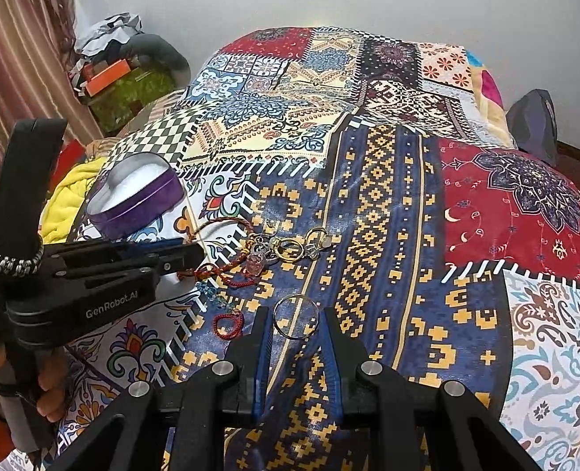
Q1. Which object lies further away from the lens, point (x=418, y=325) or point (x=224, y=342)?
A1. point (x=224, y=342)

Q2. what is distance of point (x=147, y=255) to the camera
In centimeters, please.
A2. about 15.8 cm

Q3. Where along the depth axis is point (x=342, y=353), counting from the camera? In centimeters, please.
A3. about 8.4 cm

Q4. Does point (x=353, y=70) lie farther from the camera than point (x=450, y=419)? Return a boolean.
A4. true

